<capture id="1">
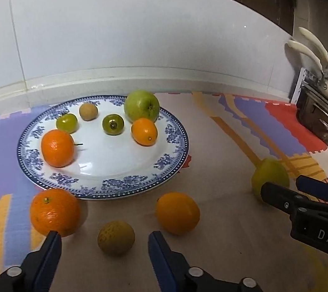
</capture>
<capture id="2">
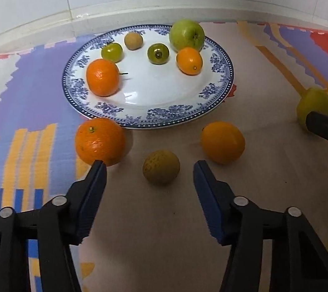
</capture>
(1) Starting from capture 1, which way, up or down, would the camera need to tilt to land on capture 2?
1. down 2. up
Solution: 1
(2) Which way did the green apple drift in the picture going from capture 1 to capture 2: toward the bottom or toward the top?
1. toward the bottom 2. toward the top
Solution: 2
